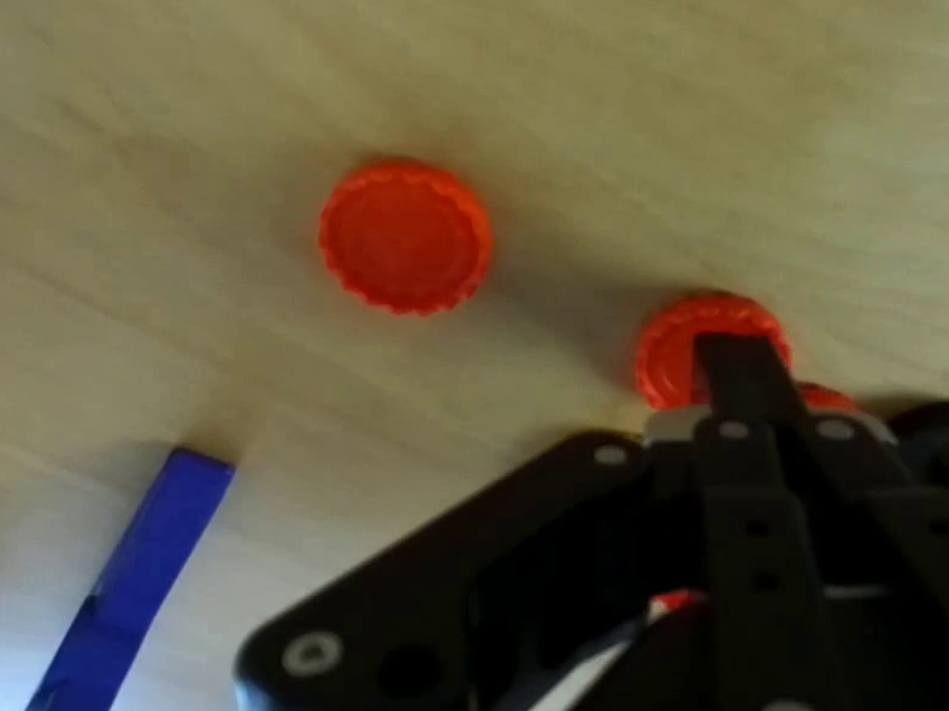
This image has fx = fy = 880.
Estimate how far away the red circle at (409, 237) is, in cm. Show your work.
Physical span ~ 3.1 cm
Endpoints: (325, 206), (486, 266)
Apparent span = sqrt((486 - 325)**2 + (266 - 206)**2) = 172 px
Depth = focal length * physical span / apparent span = 880 * 3.1 / 172 = 15.9 cm
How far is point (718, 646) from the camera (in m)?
0.078
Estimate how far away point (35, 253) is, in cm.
17.5
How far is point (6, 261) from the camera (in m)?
0.177
